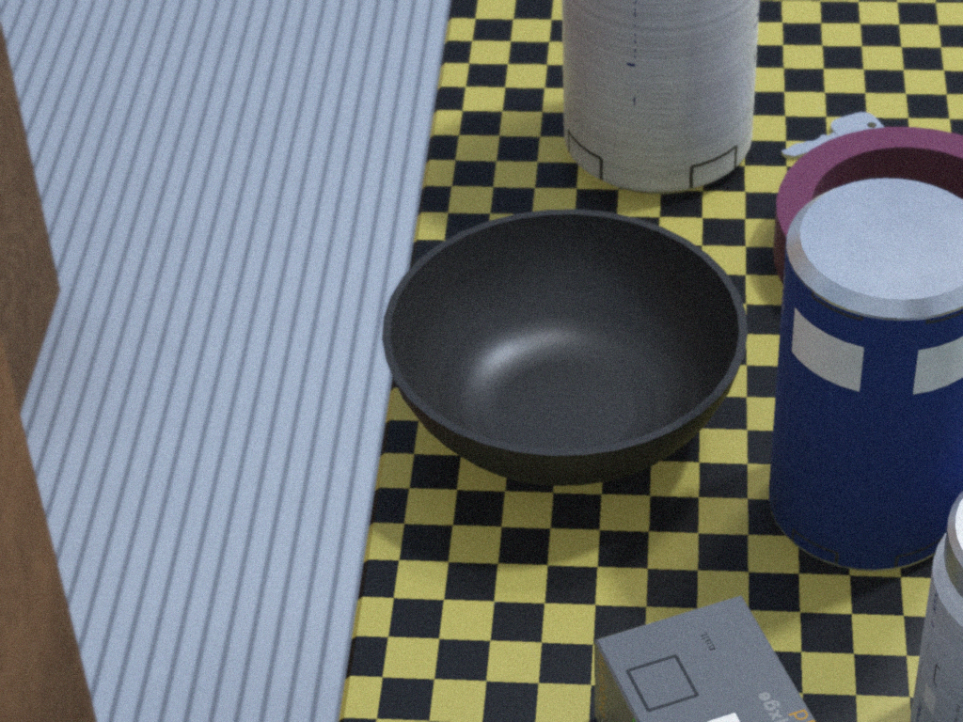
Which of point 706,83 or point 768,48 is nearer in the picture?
point 706,83

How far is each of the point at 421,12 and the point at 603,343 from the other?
6.001ft

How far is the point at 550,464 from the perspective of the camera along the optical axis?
748mm

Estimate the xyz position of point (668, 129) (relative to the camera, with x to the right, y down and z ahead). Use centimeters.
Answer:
(7.3, -9.0, 88.0)

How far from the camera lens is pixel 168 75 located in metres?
2.55

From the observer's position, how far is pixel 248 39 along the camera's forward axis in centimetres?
259.5

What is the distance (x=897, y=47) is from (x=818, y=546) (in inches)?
11.98

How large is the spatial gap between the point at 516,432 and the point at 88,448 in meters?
1.37

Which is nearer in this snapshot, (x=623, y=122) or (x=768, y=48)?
(x=623, y=122)

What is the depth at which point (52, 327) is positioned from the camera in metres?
2.25

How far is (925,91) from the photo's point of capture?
0.95m

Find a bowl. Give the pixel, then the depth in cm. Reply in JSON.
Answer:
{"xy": [564, 344], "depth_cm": 84.0}

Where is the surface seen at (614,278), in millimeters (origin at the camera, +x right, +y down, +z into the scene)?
(49, -31, 839)

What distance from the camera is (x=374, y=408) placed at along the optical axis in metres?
2.14

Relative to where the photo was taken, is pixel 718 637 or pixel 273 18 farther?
pixel 273 18

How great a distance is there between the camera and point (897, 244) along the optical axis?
69.5 cm

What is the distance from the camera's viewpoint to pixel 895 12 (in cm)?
99.6
